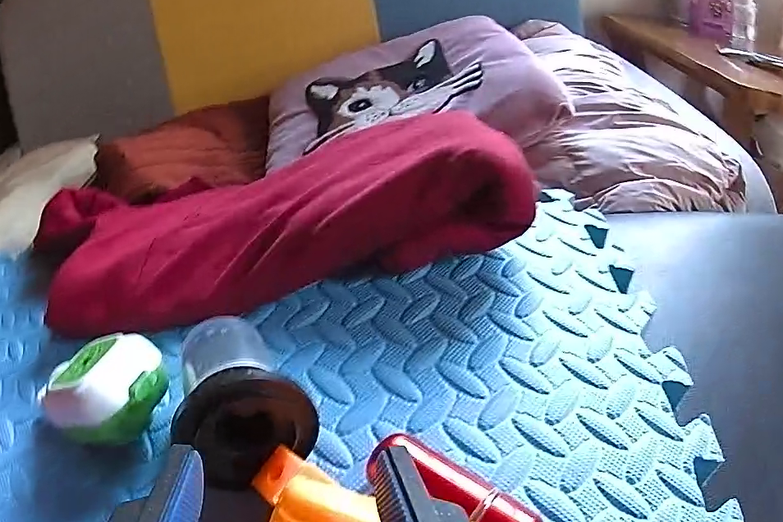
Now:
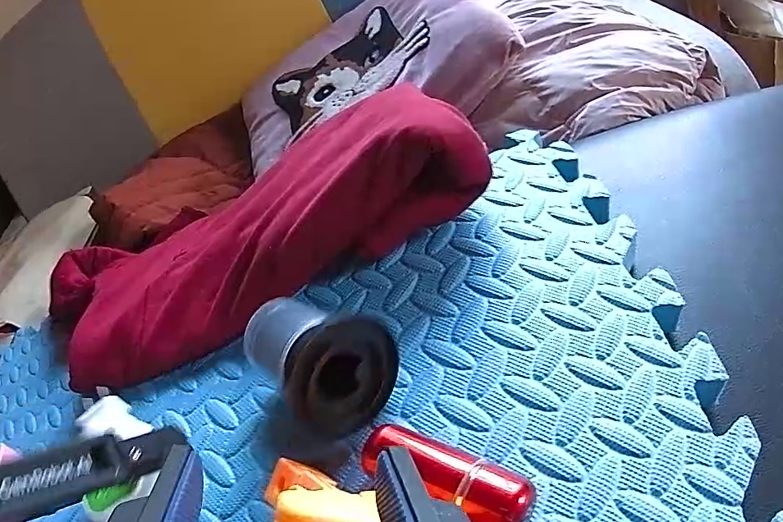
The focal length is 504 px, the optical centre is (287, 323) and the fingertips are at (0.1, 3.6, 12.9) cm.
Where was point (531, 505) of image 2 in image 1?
out of view
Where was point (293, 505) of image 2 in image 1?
[307, 495]
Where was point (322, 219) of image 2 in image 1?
[364, 215]
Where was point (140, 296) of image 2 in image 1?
[144, 246]
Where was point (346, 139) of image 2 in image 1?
[400, 146]
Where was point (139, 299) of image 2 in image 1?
[142, 249]
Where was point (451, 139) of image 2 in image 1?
[510, 172]
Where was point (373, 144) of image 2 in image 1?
[434, 155]
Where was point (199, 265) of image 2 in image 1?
[214, 230]
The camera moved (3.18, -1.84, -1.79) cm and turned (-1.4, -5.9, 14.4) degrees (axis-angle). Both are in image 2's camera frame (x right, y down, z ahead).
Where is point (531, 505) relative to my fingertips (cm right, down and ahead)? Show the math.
Same point in image 1: out of view, so can't triangulate
Depth by eye: about 15.7 cm
Right of the camera: about 8.7 cm
Down from the camera: about 6.5 cm
From the fingertips = (right, down, depth) - fingertips = (8.7, 6.5, 15.7) - (0.1, 3.6, 12.9) = (8.6, 2.9, 2.8) cm
Between the fingers? no
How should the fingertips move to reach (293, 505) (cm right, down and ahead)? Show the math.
Same point in image 1: (307, 495)
Lens distortion: small
Without the rotation = (307, 495) rotated by (1.4, 5.9, -14.4) degrees = (400, 467)
Disparity in x = 400 - 293 = 107 px
Pixels from centre = 400 - 287 = 113 px
Depth = (focal length * move right - pixels from centre * move ahead) / disparity = (504 * 3.18 - 113 * (-1.79)) / 107 = (1602.72 - (-202.27)) / 107 = 1804.99 / 107 = 16.9 cm
Right of the camera: about 0.2 cm
Down from the camera: about 6.4 cm
From the fingertips = (right, down, depth) - fingertips = (0.2, 6.4, 16.9) - (0.1, 3.6, 12.9) = (0.1, 2.8, 4.0) cm
Between the fingers? no
